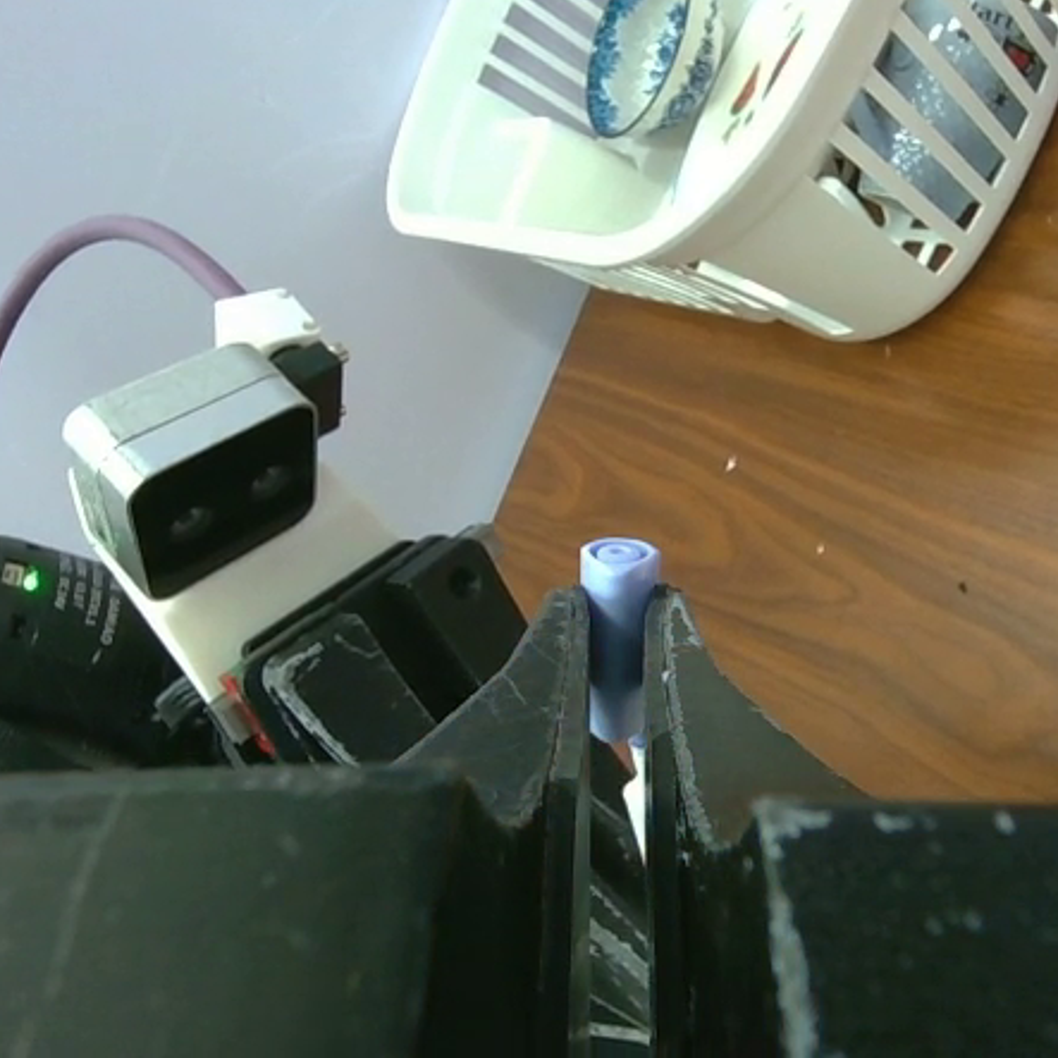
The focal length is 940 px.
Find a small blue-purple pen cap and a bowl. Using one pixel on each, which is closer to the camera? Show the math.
Small blue-purple pen cap: pixel (622, 569), depth ≈ 13.8 cm
Bowl: pixel (686, 37), depth ≈ 53.0 cm
Comparison: 13.8 < 53.0
Answer: small blue-purple pen cap
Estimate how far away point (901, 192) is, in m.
0.374
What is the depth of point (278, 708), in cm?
19.4
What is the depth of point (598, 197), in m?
0.620
